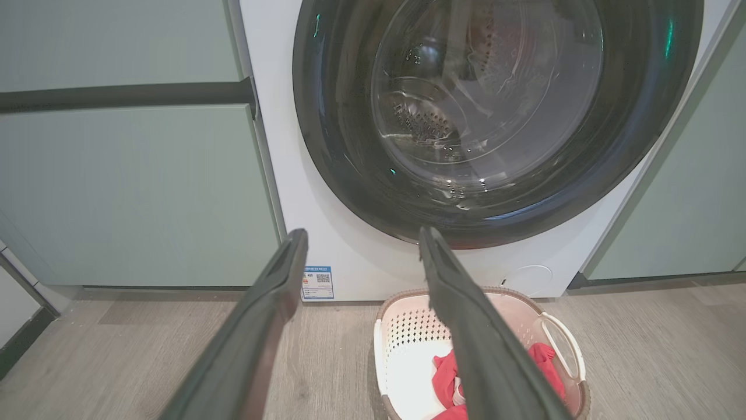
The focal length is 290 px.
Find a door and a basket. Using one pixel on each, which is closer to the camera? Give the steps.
Door: pixel (495, 116), depth ≈ 42.1 cm
Basket: pixel (408, 332), depth ≈ 57.0 cm
Compare the depths: 42.1 < 57.0
Answer: door
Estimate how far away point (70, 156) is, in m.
0.429
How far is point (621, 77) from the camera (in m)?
0.341
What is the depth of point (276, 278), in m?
0.083
